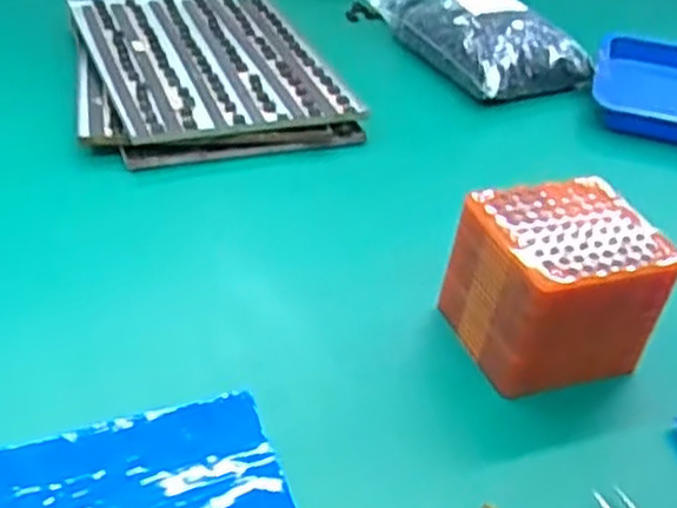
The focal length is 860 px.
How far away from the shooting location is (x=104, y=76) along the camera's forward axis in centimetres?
65.8

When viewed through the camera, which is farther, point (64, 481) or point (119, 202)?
point (119, 202)

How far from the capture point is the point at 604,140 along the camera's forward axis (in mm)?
733

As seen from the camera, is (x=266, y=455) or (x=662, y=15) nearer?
(x=266, y=455)

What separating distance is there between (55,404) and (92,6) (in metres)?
0.442

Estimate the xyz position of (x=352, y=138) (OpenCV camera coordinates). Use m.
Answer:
(0.011, -0.087, 0.654)

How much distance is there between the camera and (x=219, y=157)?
61.1cm

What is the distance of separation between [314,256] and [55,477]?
0.702 ft

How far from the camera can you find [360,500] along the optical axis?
0.396 metres

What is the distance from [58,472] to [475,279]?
23.2 centimetres

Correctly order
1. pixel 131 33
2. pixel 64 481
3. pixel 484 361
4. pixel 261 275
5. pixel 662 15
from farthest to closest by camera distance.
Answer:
1. pixel 662 15
2. pixel 131 33
3. pixel 261 275
4. pixel 484 361
5. pixel 64 481

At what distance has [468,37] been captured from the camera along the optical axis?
2.358 ft

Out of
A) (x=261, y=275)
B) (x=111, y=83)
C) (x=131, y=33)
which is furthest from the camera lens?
(x=131, y=33)

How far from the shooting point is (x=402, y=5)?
782mm

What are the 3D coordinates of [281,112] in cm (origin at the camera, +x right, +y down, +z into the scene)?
(-4.2, -10.4, 63.7)

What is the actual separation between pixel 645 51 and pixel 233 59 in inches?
16.65

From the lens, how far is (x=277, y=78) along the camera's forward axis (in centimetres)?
67.6

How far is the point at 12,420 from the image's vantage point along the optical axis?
409 millimetres

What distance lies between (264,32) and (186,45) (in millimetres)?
72

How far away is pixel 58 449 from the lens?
1.314 feet

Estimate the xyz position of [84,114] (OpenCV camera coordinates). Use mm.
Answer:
(-183, -100, 622)

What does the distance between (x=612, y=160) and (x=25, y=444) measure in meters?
0.528

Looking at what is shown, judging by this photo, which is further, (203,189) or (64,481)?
(203,189)
